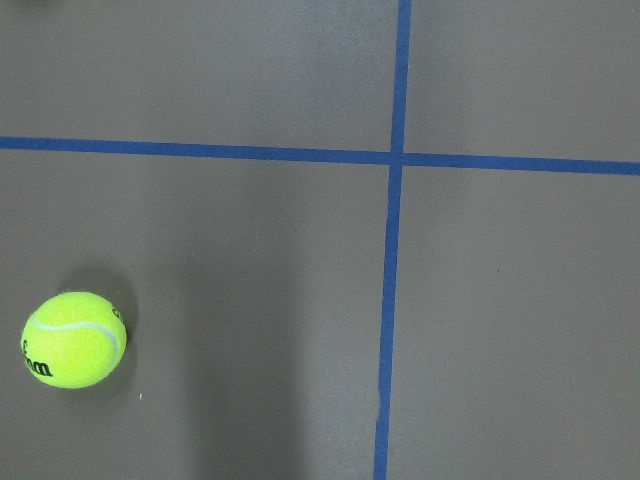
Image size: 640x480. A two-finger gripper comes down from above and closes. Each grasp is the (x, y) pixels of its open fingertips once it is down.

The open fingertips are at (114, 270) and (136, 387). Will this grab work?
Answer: No

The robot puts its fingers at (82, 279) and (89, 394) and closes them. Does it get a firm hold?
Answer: Yes

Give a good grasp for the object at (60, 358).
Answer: [[59, 279], [103, 394]]

